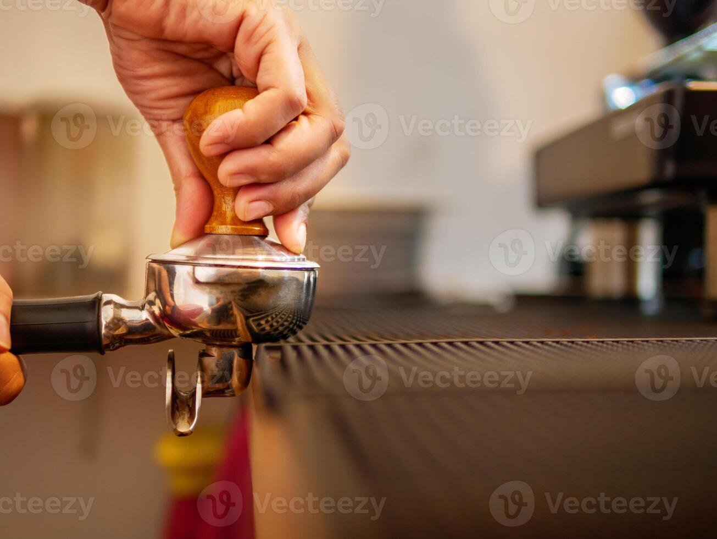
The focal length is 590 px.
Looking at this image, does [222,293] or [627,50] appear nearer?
[222,293]

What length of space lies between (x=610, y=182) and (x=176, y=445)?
1.97 ft

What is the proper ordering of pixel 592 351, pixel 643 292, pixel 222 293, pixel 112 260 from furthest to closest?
pixel 112 260, pixel 643 292, pixel 592 351, pixel 222 293

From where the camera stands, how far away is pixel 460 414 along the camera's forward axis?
0.29 meters

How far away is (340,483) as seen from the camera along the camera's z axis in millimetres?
251

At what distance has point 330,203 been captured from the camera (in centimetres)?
178

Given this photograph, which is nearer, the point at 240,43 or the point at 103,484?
the point at 240,43

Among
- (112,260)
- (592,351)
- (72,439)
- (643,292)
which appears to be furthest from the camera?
(112,260)

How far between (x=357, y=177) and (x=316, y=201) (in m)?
0.16

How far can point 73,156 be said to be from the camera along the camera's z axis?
1843 mm

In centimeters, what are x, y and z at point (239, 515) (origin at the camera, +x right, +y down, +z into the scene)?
(-10, 20, 47)

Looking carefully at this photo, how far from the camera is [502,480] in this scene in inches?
10.5

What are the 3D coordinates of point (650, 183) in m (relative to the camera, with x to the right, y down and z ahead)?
(0.32, -0.09, 0.64)

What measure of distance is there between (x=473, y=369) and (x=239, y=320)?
13cm

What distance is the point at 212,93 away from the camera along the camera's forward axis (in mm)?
336

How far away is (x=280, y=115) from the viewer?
337 mm

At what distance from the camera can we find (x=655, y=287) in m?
1.23

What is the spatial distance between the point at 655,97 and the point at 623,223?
697 millimetres

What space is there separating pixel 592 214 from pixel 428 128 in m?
0.91

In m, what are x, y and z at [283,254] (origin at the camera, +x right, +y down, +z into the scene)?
(-0.04, -0.01, 0.31)

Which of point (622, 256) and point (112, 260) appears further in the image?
point (112, 260)

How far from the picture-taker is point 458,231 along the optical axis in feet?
6.16

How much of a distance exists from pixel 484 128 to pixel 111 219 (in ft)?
4.04
